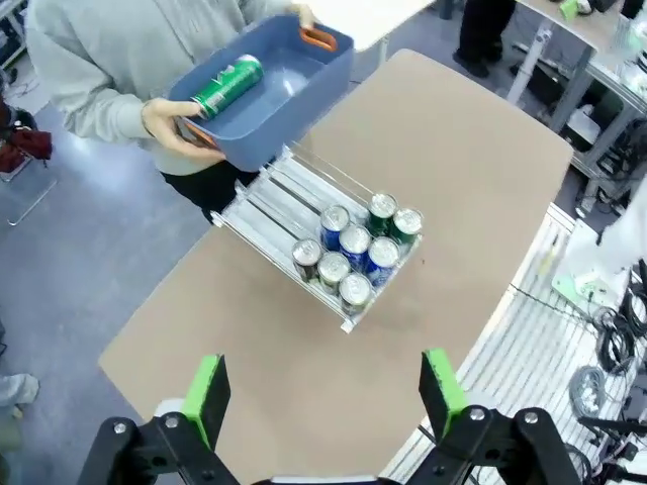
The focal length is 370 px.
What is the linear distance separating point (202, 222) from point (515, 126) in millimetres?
1484

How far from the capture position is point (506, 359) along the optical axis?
0.779 m

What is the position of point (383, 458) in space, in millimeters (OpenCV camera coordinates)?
(109, 399, 596)

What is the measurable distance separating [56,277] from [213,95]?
72.28 inches

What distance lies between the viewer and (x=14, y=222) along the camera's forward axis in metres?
1.827

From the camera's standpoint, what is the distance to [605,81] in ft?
3.954

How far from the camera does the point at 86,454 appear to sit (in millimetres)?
1311

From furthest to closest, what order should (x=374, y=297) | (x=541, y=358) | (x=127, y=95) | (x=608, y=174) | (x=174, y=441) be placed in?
(x=608, y=174) → (x=541, y=358) → (x=374, y=297) → (x=127, y=95) → (x=174, y=441)

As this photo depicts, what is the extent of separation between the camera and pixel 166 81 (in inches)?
23.68

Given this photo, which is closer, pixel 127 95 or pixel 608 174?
pixel 127 95

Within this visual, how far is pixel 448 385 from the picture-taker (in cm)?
11.6

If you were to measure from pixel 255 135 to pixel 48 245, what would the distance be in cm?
206.1

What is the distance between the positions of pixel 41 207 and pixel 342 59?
2330mm

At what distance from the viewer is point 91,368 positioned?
148.6 cm

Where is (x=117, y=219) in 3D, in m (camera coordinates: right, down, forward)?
(-1.164, -0.143, 1.807)

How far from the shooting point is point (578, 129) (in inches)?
64.14

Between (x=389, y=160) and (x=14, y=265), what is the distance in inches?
92.14

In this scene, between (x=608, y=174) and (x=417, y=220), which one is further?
(x=608, y=174)

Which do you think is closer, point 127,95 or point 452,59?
point 127,95

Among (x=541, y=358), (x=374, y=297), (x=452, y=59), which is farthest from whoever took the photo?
(x=452, y=59)

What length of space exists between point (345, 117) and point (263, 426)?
734 millimetres

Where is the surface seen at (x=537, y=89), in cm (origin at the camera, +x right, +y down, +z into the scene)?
(147.0, -108.3, 206.8)

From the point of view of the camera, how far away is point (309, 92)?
0.506m
